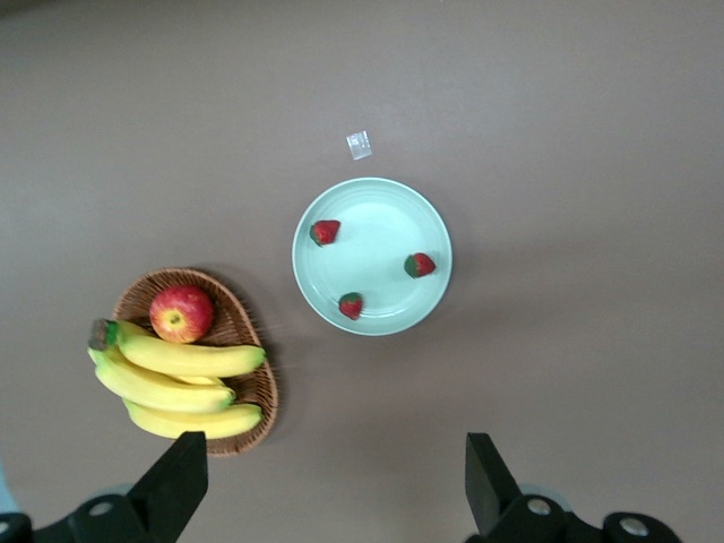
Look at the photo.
(1) Say whether the strawberry seen at (419,265) is less than 17cm from the pincer tips.
(1) Yes (2) No
Solution: (2) No
